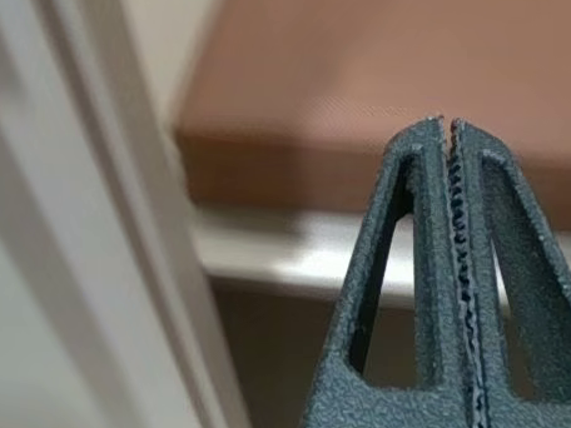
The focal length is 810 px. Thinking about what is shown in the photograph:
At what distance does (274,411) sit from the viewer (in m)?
0.933

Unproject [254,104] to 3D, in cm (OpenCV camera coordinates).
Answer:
(-2.2, -7.9, 58.7)

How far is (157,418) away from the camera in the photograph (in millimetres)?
599

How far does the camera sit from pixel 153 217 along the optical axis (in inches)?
16.83

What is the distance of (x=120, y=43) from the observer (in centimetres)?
36.3

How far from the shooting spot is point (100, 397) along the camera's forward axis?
0.587 metres

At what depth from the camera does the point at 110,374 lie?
21.89 inches

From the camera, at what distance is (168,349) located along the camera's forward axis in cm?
51.5

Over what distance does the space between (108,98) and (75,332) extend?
204 millimetres

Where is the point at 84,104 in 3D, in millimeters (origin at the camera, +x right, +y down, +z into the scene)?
(-86, -48, 359)

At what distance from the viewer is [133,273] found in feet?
1.486

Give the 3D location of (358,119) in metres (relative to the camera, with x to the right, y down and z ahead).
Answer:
(0.052, -0.067, 0.568)

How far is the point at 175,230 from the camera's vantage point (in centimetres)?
45.9
